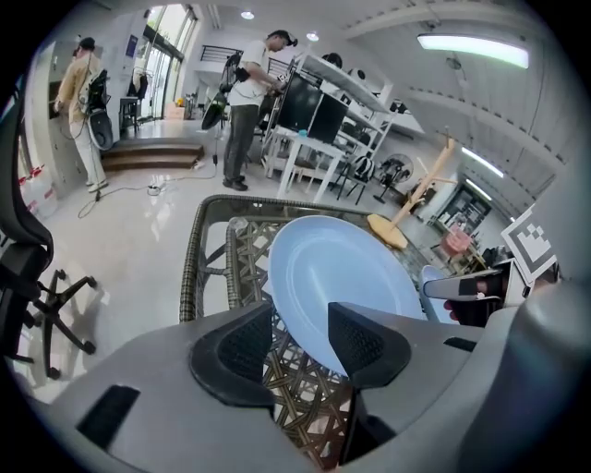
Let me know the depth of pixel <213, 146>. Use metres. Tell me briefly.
Depth: 2.20 metres.
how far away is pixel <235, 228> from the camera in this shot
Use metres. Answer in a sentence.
Pixel <235, 228> sits about 0.21 metres away.
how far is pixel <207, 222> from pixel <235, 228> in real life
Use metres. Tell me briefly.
Best guess: 0.05 metres.
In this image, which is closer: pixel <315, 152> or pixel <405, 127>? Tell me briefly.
Pixel <315, 152>, it seems.
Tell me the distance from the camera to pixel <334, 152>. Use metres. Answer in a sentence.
The depth is 1.34 metres.
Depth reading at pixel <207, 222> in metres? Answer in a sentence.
Pixel <207, 222> sits about 0.19 metres away.
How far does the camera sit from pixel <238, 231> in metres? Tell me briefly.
Maybe 0.21 metres.
